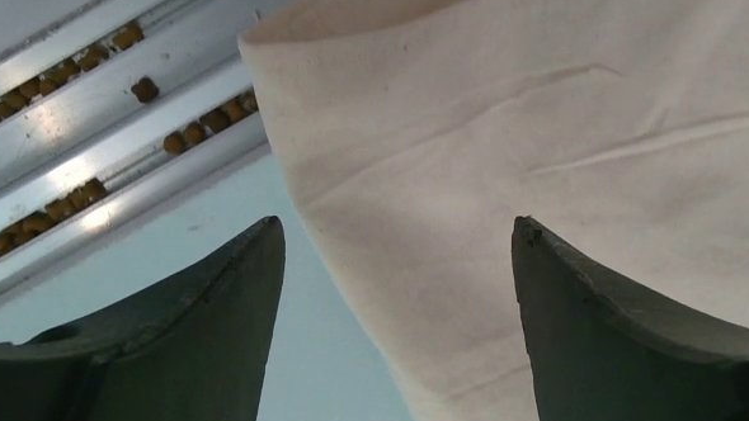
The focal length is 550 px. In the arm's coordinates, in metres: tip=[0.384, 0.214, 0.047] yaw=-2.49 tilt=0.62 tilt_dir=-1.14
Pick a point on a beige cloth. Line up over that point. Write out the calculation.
Beige cloth: pixel (621, 60)
Spot straight below the gripper: (383, 191)
Error right in the picture ≈ 0.077 m
Error up in the picture ≈ 0.040 m
Picture right, in the arm's axes = (cos(yaw), sin(yaw)) = (cos(-2.49), sin(-2.49)) = (-0.795, -0.606)
Picture up, in the arm's axes = (-sin(yaw), cos(yaw)) = (0.606, -0.795)
Move = error right × picture right + error up × picture up = 0.077 × (-0.795, -0.606) + 0.040 × (0.606, -0.795) = (-0.037, -0.078) m
New position = tip + move = (0.384, 0.214) + (-0.037, -0.078) = (0.347, 0.136) m
Distance to move = √((-0.037)² + (-0.078)²) = 0.086 m
Lined up before the move (within 0.02 m)? 0.086 ≥ 0.02, so no
